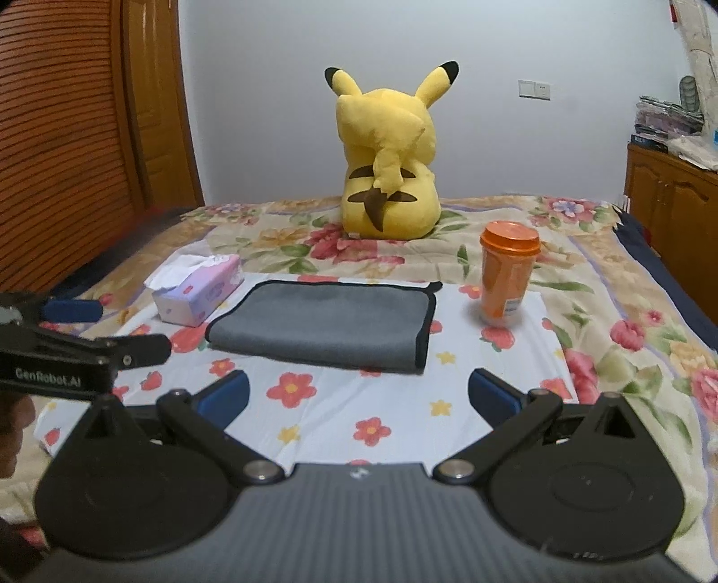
Which is closer to the camera if you compare the spot at (91, 415) and the spot at (443, 376)?
(a) the spot at (443, 376)
(b) the spot at (91, 415)
(b)
I'm trying to tell which is farther from the camera, the spot at (369, 443) or the spot at (339, 288).
(a) the spot at (339, 288)
(b) the spot at (369, 443)
(a)
The spot at (113, 300) and the spot at (383, 70): how much farther off is the second one?
(a) 1401 mm
(b) 2398 mm
(c) 4107 mm
(d) 818 mm
(d)
Where along the depth axis is the spot at (440, 428), counting from the camera?
(a) 307 mm
(b) 68 mm
(c) 112 mm
(d) 186 mm
(a)
